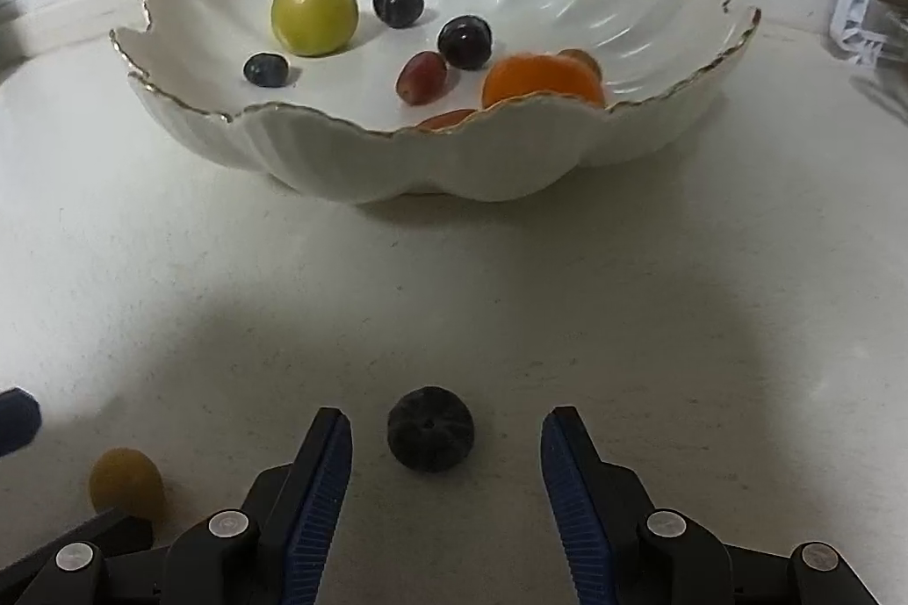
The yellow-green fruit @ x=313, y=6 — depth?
Looks like 24.8 cm.
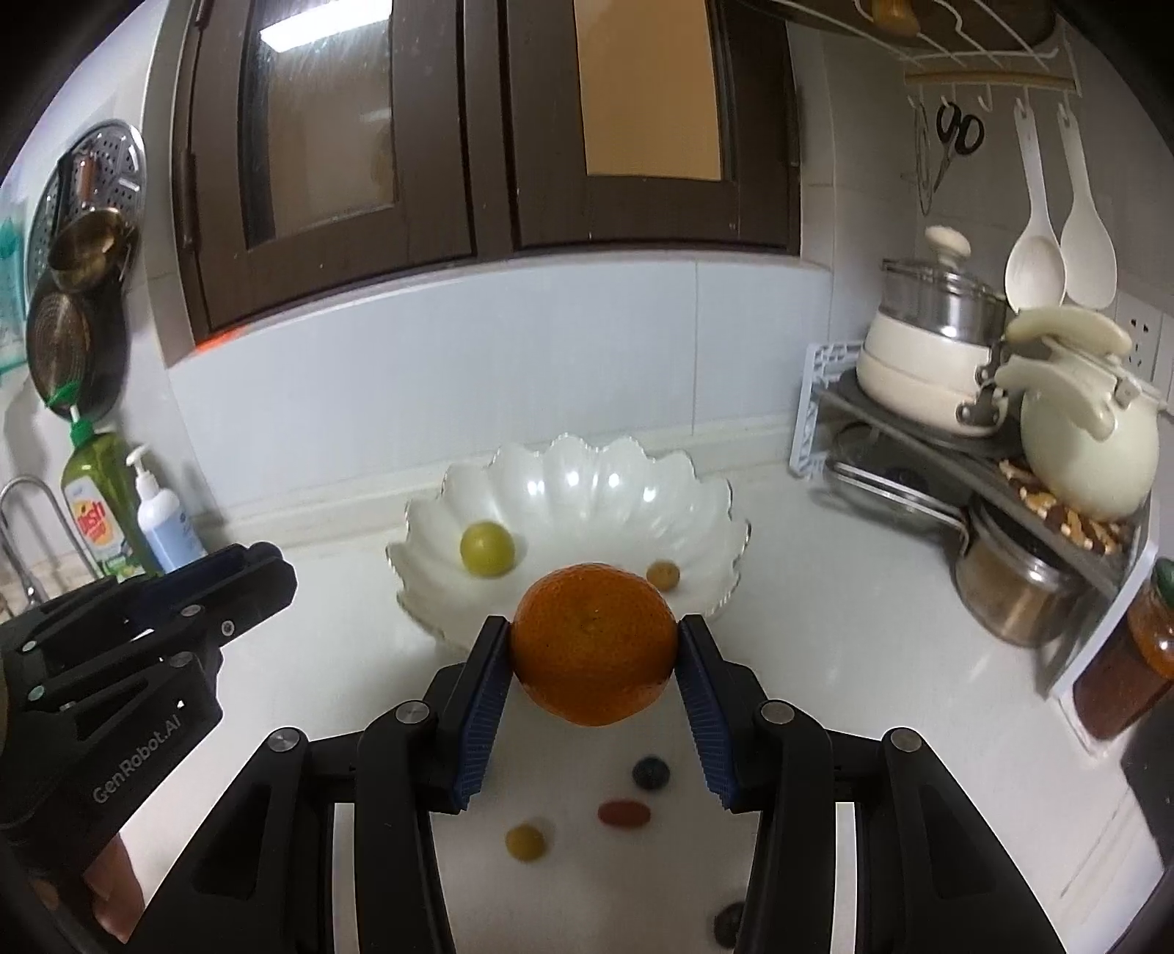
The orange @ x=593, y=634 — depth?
Looks like 10.3 cm.
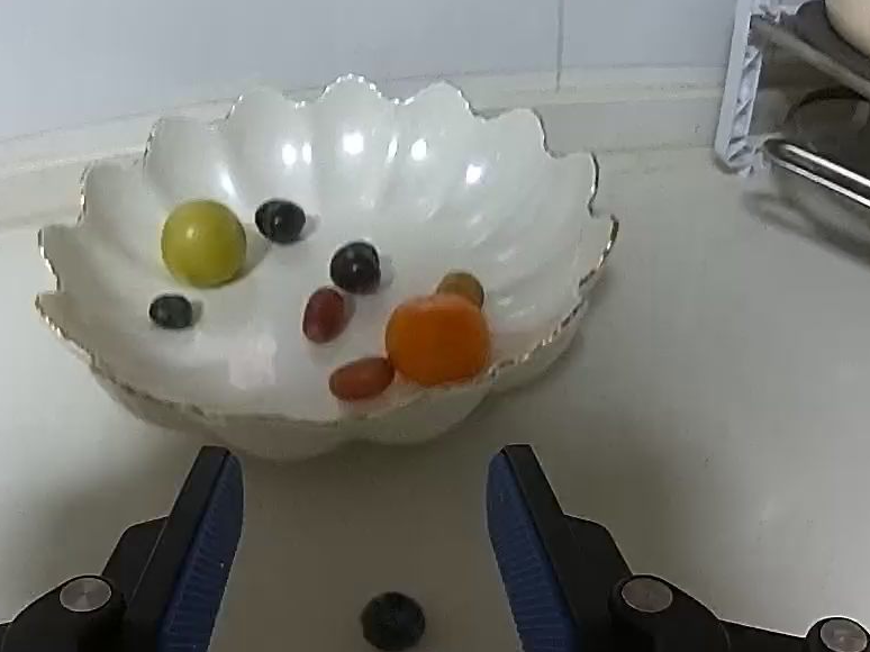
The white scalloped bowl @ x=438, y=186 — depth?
Looks like 41.9 cm.
